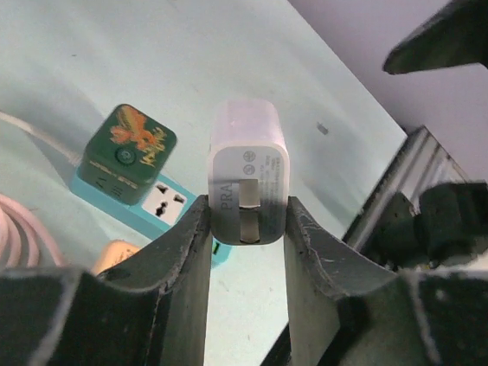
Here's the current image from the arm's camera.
width of the white plug at column 249, row 156 = 27 millimetres.
the white plug at column 249, row 156 real-world length = 53 millimetres.
